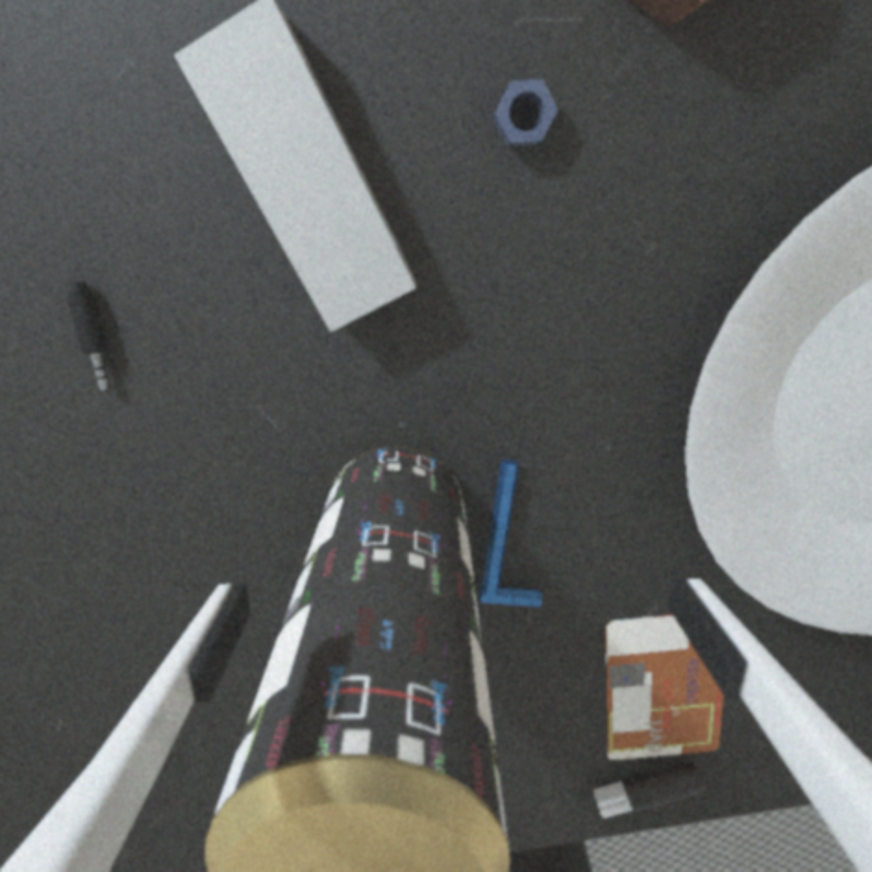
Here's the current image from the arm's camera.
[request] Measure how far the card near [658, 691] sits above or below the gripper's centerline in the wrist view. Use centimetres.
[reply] down by 14.2 cm
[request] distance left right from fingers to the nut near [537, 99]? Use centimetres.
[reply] right by 2.7 cm
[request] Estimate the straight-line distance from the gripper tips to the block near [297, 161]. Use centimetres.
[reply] 13.1 cm
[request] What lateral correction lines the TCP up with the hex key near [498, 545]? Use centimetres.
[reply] right by 2.3 cm
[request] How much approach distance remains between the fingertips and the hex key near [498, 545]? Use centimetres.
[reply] 10.6 cm
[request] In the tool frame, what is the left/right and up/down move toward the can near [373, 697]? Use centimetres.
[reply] left by 1.5 cm / down by 1.7 cm
